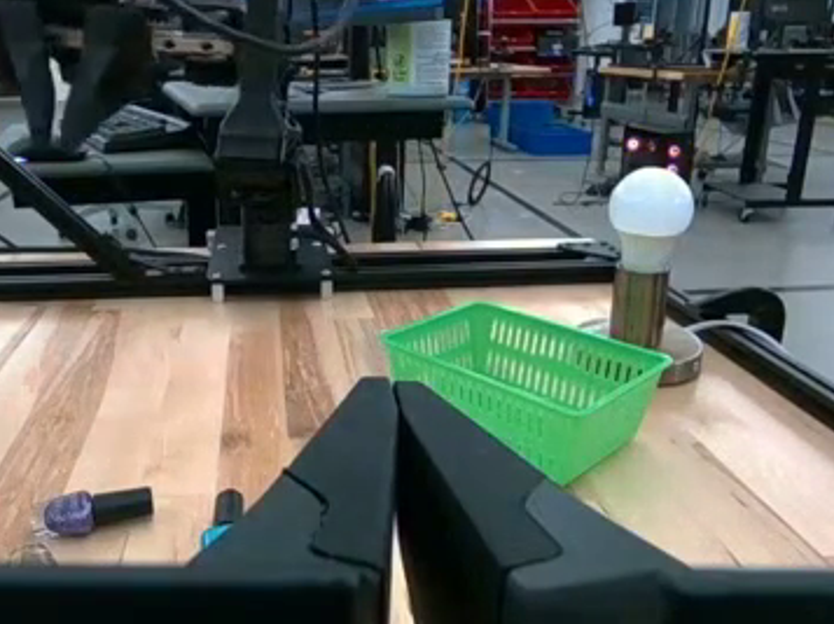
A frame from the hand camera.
**Question:** The black cap at column 115, row 503 within 60 cm of the fingers' ends?
A: Yes B: No
**Answer:** A

